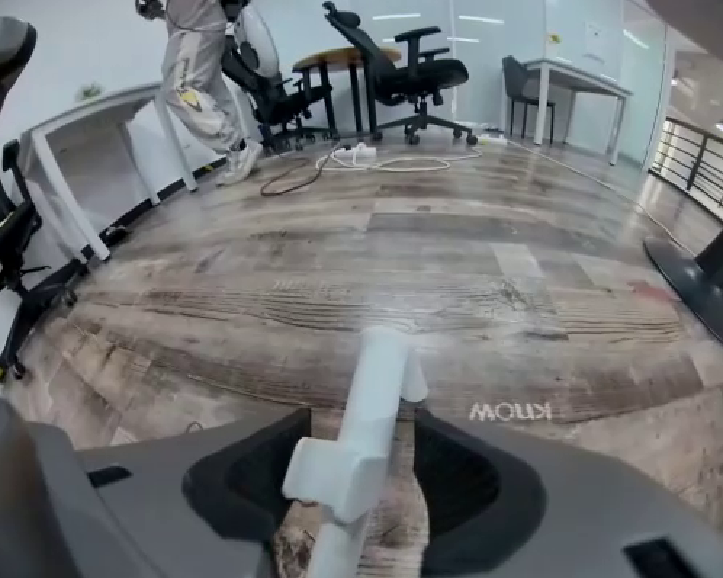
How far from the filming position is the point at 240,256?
41.4 cm

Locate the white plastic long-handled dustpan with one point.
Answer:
[373, 394]

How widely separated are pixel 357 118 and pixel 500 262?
2530mm

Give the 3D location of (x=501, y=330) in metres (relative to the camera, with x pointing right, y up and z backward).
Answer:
(0.159, -0.045, -0.220)

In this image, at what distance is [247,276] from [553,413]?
456 mm

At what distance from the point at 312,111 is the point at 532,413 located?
310.2cm

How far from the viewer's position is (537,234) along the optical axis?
1.169 feet

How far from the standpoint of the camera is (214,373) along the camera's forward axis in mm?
226

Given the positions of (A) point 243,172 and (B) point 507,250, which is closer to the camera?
(B) point 507,250

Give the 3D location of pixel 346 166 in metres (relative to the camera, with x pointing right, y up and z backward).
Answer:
(-0.063, 0.500, -0.835)

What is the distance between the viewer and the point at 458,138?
4.360ft

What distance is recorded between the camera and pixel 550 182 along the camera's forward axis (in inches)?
24.15

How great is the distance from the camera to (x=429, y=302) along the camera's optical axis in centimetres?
26.3

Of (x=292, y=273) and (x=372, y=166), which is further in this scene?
(x=372, y=166)

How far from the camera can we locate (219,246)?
470 millimetres

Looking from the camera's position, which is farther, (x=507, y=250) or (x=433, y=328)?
(x=507, y=250)

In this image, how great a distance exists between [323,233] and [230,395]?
326 mm

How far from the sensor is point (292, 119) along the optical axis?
1.566 metres
